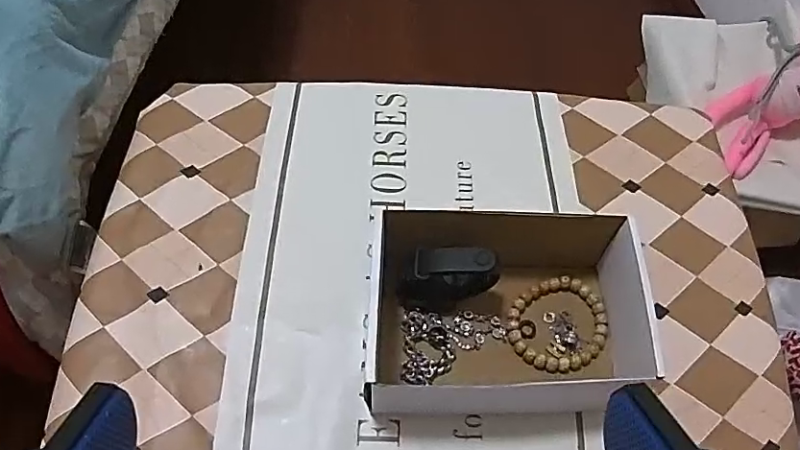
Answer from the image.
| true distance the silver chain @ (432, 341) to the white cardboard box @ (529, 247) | 10 centimeters |
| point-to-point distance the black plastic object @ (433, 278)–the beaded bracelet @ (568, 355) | 12 centimeters |
